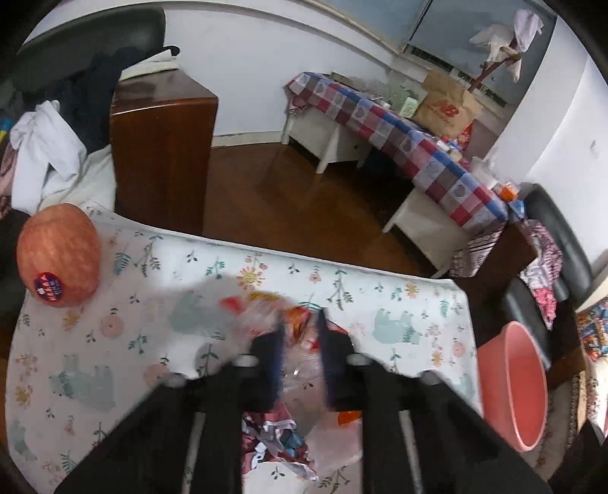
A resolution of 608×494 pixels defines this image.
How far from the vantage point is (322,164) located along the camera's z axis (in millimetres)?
1298

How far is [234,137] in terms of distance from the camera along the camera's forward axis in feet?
3.954

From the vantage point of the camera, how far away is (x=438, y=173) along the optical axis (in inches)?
32.02

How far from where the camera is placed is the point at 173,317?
157 millimetres

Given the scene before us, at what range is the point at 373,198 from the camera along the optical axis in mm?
1377

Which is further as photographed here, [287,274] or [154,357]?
[287,274]

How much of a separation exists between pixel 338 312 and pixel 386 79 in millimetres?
2077

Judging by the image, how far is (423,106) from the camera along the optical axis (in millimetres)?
970

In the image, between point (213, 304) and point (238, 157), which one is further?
point (238, 157)

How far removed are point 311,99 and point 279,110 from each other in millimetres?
239

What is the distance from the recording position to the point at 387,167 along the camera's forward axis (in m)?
1.510

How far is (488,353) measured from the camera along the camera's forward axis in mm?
239

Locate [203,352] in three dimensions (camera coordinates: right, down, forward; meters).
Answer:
(-0.072, 0.069, 0.150)

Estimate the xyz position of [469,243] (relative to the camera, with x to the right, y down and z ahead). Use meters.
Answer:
(0.701, -0.063, 0.800)

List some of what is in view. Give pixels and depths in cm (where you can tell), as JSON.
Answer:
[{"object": "pink bucket", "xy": [513, 384]}, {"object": "brown paper bag", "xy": [448, 103], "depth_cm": 86.9}, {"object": "red apple", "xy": [59, 255]}, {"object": "table", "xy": [418, 300], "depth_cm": 24.2}]

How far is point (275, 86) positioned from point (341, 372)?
4.695ft

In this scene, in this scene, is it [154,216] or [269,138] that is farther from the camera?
[269,138]

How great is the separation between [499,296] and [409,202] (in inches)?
24.38
